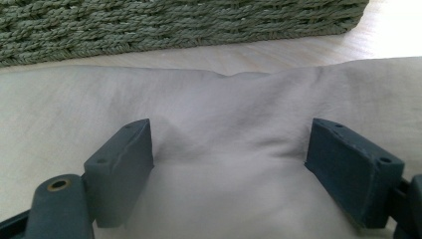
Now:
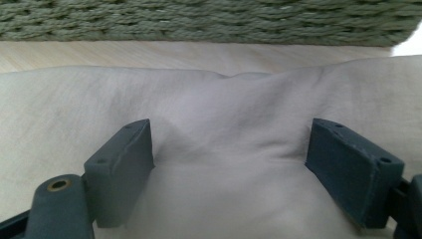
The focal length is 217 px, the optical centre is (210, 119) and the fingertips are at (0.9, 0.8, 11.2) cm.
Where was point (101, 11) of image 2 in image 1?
[96, 20]
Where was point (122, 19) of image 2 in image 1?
[119, 27]
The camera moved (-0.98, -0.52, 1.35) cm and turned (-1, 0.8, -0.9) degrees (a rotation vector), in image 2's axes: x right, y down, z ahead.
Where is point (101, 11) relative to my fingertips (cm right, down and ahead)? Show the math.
Same point in image 1: (96, 20)
Lens distortion: small
With the camera's turn undone = (96, 20) rotated by (1, -0.8, 0.9) degrees = (93, 13)
Disparity in x = 93 − 101 = -8 px, too small to triangulate
Depth ≈ 14.7 cm
Right of the camera = (x − centre x) × depth / focal length = (101 − 210) × 14.7 / 217 = -7.4 cm
Down from the camera = (y − centre y) × depth / focal length = (11 − 119) × 14.7 / 217 = -7.3 cm
Offset = (right, down, depth) − fingertips = (-7.4, -7.3, 14.7) − (0.9, 0.8, 11.2) = (-8.3, -8.1, 3.5) cm
Between the fingers? no
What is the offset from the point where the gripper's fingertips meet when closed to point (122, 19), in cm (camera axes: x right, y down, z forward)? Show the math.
Same point in image 1: (119, 27)
Lens distortion: small
With the camera's turn undone = (119, 27) rotated by (1, -0.8, 0.9) degrees = (116, 20)
Disparity in x = 116 − 122 = -6 px, too small to triangulate
Depth ≈ 15.0 cm
Right of the camera = (x − centre x) × depth / focal length = (122 − 210) × 15.0 / 217 = -6.1 cm
Down from the camera = (y − centre y) × depth / focal length = (19 − 119) × 15.0 / 217 = -6.9 cm
Offset = (right, down, depth) − fingertips = (-6.1, -6.9, 15.0) − (0.9, 0.8, 11.2) = (-7.0, -7.7, 3.8) cm
Between the fingers? no
